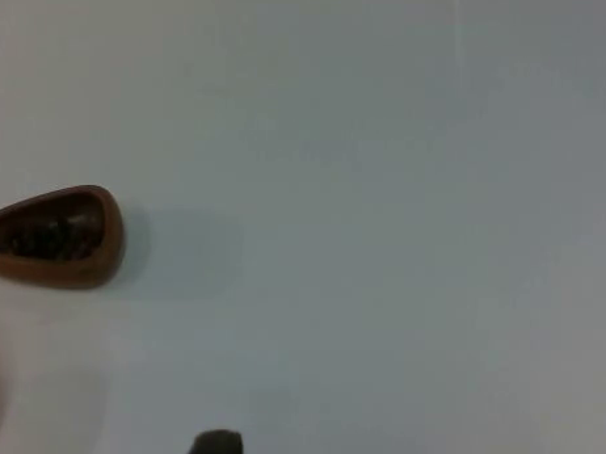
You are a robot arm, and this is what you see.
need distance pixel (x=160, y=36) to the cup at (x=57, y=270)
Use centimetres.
27.4

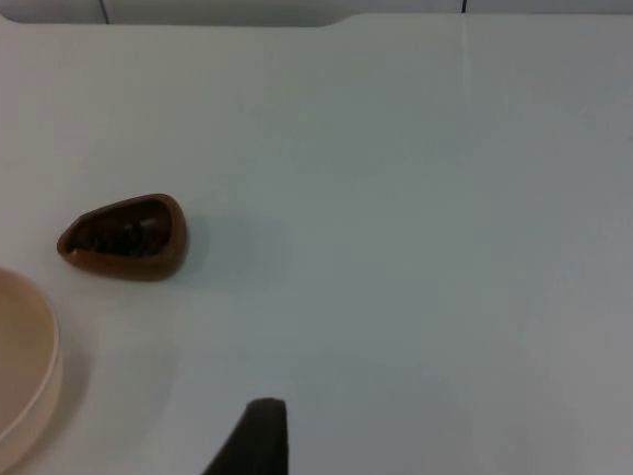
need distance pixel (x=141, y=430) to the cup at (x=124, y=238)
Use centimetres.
15.4

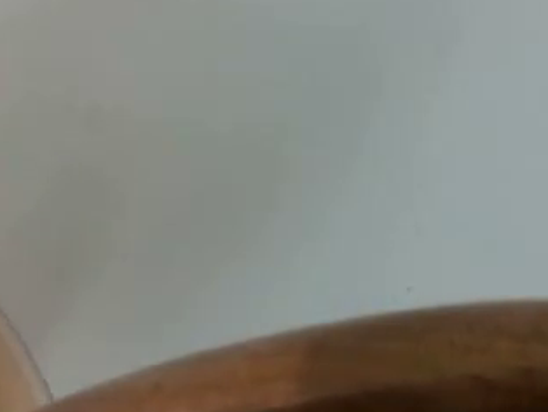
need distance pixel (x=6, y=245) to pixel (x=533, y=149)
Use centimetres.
21.9

